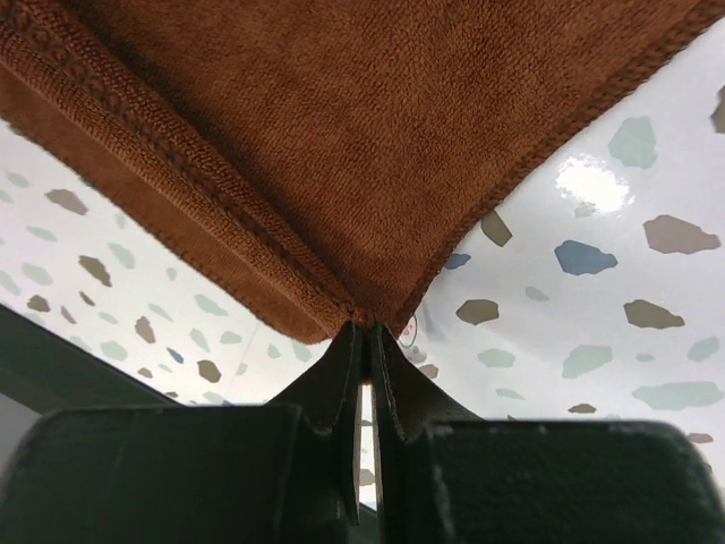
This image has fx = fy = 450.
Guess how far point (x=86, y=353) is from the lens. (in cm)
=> 27.5 cm.
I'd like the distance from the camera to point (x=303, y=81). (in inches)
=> 5.2 in.
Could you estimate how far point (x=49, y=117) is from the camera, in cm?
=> 15.9 cm.
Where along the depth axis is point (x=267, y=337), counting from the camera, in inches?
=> 8.4 in.
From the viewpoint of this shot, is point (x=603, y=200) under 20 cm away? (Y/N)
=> Y.
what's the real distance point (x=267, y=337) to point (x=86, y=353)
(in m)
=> 0.143 m.
